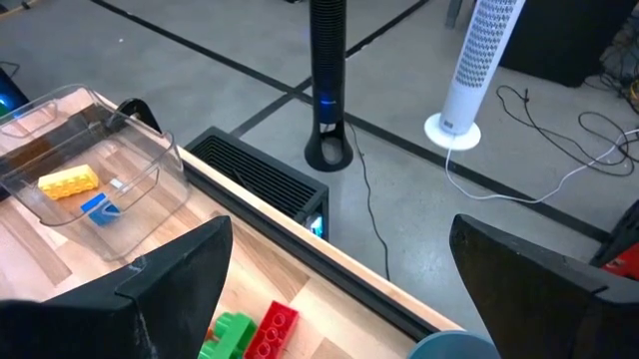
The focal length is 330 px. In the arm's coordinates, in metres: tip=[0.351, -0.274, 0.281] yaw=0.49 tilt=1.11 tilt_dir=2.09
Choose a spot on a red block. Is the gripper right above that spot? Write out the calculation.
Red block: at (274, 333)
Going straight down, the gripper lands: below the image
Gap right in the image ≈ -0.069 m
Gap up in the image ≈ 0.049 m
Image right, in the arm's axes = (cos(yaw), sin(yaw)) = (cos(0.49), sin(0.49)) = (0.882, 0.471)
Image up, in the arm's axes = (-sin(yaw), cos(yaw)) = (-0.471, 0.882)
Move = gap right × image right + gap up × image up = -0.069 × (0.882, 0.471) + 0.049 × (-0.471, 0.882) = (-0.084, 0.011) m
Target = tip + move = (0.351, -0.274) + (-0.084, 0.011) = (0.267, -0.263) m
Length of the move = √((-0.084)² + 0.011²) = 0.085 m
Lined up (within 0.02 m)? 0.085 ≥ 0.02, so no
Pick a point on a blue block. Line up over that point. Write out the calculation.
Blue block: at (105, 213)
Going straight down, the gripper lands: below the image
Gap right in the image ≈ -0.258 m
Gap up in the image ≈ 0.152 m
Image right, in the arm's axes = (cos(yaw), sin(yaw)) = (cos(0.49), sin(0.49)) = (0.882, 0.471)
Image up, in the arm's axes = (-sin(yaw), cos(yaw)) = (-0.471, 0.882)
Move = gap right × image right + gap up × image up = -0.258 × (0.882, 0.471) + 0.152 × (-0.471, 0.882) = (-0.299, 0.013) m
Target = tip + move = (0.351, -0.274) + (-0.299, 0.013) = (0.052, -0.261) m
Length of the move = √((-0.299)² + 0.013²) = 0.299 m
Lined up already (within 0.02 m)? 0.299 ≥ 0.02, so no
